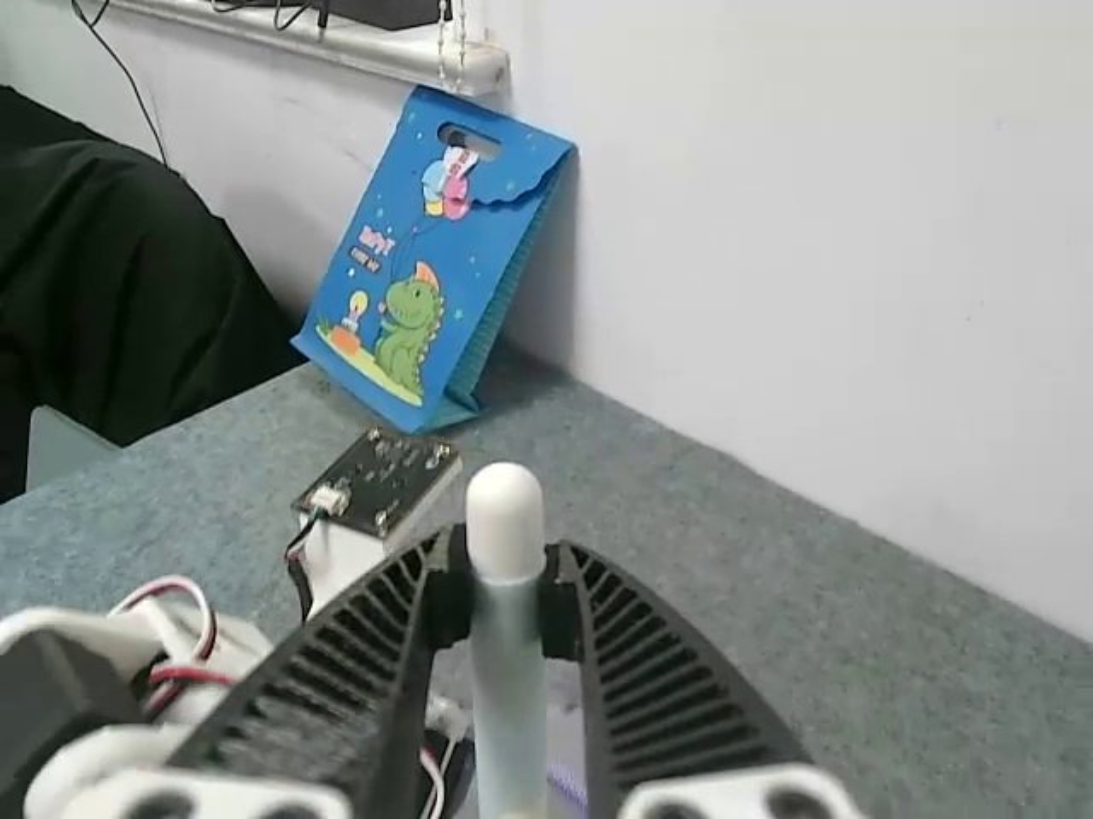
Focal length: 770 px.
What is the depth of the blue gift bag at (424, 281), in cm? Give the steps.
Physical size ≈ 27.4 cm
Edges: (372, 408), (495, 112)
Apparent size = √((495 - 372)² + (408 - 112)²) = 321 px
Distance = focal length × physical size / apparent size = 770 × 27.4 / 321 = 65.7 cm
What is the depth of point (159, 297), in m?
0.866
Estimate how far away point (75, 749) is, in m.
0.152
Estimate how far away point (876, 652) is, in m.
0.474
